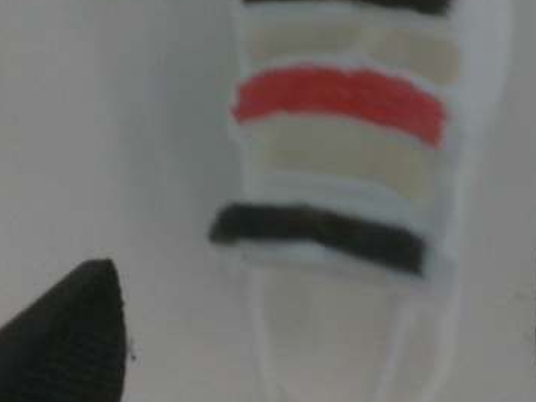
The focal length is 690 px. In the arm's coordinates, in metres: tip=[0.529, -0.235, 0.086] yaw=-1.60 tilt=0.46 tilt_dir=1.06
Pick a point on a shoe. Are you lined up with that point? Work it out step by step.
Shoe: pixel (343, 132)
Spot straight below the gripper: (351, 290)
Offset right in the image ≈ -0.002 m
Offset up in the image ≈ 0.028 m
Image right, in the arm's axes = (cos(yaw), sin(yaw)) = (cos(-1.60), sin(-1.60)) = (-0.029, -1.000)
Image up, in the arm's axes = (-sin(yaw), cos(yaw)) = (1.000, -0.029)
Move = offset right · image right + offset up · image up = -0.002 · (-0.029, -1.000) + 0.028 · (1.000, -0.029) = (0.028, 0.001) m
Target = tip + move = (0.529, -0.235) + (0.028, 0.001) = (0.557, -0.234) m
Distance to move = √(0.028² + 0.001²) = 0.028 m
Lined up (within 0.02 m)? 0.028 ≥ 0.02, so no
